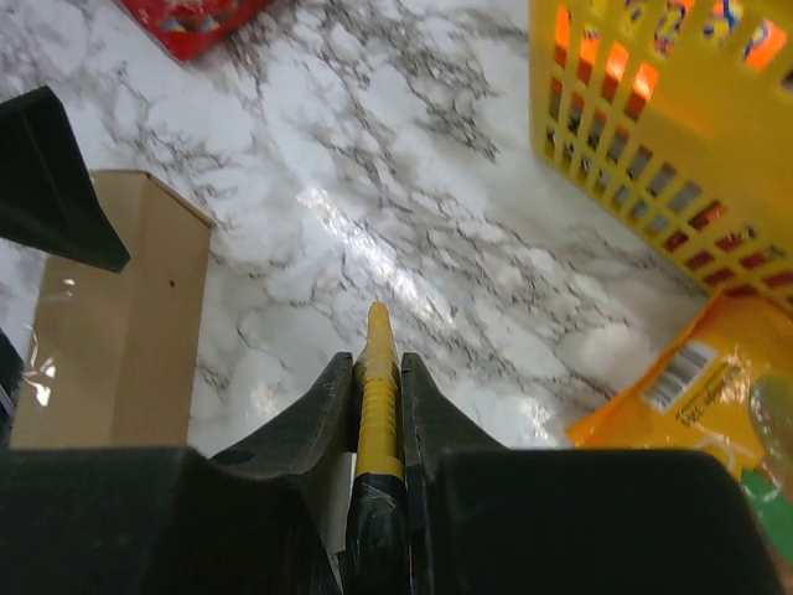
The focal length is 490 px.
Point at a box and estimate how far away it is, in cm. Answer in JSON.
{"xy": [114, 341], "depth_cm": 27.6}
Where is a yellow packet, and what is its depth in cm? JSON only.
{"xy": [714, 396], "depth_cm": 25.9}
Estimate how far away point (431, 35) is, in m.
0.396
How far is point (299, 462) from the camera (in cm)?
7.2
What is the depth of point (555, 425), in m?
0.325
